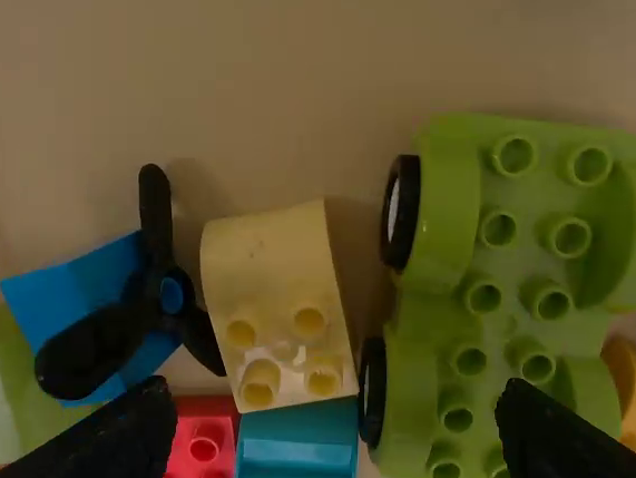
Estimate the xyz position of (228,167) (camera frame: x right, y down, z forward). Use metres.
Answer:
(-0.024, -0.019, 0.117)

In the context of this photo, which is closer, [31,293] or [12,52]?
[31,293]

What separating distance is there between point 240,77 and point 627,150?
0.092 m

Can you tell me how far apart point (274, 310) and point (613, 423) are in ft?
0.278

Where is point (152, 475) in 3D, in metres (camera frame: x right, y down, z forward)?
(-0.033, 0.046, 0.085)

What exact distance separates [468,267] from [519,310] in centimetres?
1.7

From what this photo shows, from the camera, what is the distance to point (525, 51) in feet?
0.353

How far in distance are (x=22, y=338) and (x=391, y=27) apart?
0.381 ft

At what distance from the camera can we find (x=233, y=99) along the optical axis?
113 mm

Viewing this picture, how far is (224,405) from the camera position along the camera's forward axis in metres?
0.129

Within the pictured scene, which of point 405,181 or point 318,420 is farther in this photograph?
point 318,420

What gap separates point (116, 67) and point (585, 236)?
0.120 meters

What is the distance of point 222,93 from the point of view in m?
0.113

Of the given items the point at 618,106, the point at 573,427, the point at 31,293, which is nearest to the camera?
the point at 573,427

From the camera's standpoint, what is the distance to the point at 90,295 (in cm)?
9.1

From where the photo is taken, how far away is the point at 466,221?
0.087 m

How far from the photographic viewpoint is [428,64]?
109 millimetres

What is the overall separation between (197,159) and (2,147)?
52 mm

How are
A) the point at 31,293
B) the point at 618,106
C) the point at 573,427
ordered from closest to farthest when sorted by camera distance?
the point at 573,427, the point at 31,293, the point at 618,106

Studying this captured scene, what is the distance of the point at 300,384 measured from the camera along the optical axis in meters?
0.109

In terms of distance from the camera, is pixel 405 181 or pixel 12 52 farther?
pixel 12 52

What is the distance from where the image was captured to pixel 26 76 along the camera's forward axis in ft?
0.372

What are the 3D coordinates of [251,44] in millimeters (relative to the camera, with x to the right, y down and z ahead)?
(-17, -49, 110)
